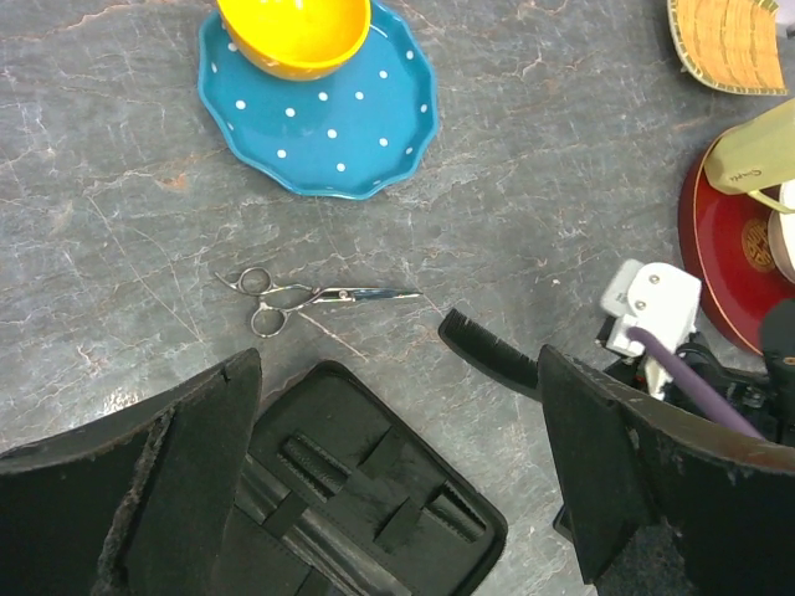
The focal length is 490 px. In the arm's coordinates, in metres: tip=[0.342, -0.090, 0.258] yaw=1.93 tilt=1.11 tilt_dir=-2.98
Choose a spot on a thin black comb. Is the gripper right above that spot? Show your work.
Thin black comb: at (470, 340)
Where the gripper would land: (288, 381)
Offset right in the image ≈ 0.159 m
Offset up in the image ≈ 0.037 m
Image right, in the arm's axes = (cos(yaw), sin(yaw)) = (cos(1.93), sin(1.93)) = (-0.352, 0.936)
Image up, in the arm's axes = (-sin(yaw), cos(yaw)) = (-0.936, -0.352)
Move = offset right × image right + offset up × image up = 0.159 × (-0.352, 0.936) + 0.037 × (-0.936, -0.352) = (-0.091, 0.136) m
Goal = tip + move = (0.342, -0.090) + (-0.091, 0.136) = (0.251, 0.046) m
Distance to move = √((-0.091)² + 0.136²) = 0.164 m
Lined up (within 0.02 m)? 0.164 ≥ 0.02, so no
